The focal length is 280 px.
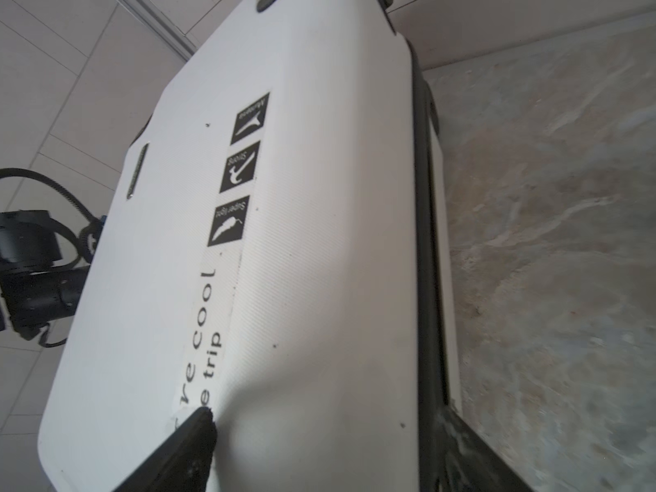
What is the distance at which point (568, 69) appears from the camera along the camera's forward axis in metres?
0.297

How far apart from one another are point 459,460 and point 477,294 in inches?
8.52

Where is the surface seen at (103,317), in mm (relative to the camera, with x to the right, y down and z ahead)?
(-165, 49, 193)

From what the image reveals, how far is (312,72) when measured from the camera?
0.417 feet

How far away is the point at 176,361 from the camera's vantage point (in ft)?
0.376

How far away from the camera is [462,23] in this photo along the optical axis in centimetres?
36.9

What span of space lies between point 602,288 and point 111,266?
38.1 cm

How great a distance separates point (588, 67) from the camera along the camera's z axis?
0.286 metres

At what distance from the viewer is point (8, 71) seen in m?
0.465

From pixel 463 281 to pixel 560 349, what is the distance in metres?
0.085

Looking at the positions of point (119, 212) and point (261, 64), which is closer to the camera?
point (261, 64)

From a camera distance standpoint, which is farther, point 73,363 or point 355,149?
point 73,363

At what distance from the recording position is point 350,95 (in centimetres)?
12.3

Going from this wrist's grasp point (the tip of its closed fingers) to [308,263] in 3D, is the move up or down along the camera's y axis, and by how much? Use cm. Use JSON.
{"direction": "up", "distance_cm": 5.1}

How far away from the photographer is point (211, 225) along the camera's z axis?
13.1 cm

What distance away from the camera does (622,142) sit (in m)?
0.246

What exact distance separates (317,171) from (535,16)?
0.385m

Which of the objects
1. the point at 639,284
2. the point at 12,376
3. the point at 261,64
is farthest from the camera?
the point at 12,376

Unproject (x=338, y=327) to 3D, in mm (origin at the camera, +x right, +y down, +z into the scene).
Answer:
(3, 26, 92)

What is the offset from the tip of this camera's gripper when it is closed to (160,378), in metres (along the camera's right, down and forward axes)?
(-0.071, 0.000, 0.029)

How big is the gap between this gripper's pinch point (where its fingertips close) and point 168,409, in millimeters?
64

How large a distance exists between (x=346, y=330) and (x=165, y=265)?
11.7 centimetres

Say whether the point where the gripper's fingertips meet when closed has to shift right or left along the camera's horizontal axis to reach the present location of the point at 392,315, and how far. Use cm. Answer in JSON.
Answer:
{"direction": "right", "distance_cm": 3.0}

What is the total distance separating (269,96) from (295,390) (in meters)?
0.121

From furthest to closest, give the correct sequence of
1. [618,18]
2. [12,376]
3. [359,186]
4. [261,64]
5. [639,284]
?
[12,376], [618,18], [639,284], [261,64], [359,186]

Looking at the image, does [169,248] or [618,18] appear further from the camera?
[618,18]

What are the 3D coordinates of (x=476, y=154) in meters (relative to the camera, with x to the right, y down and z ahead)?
(0.163, -0.092, 0.318)
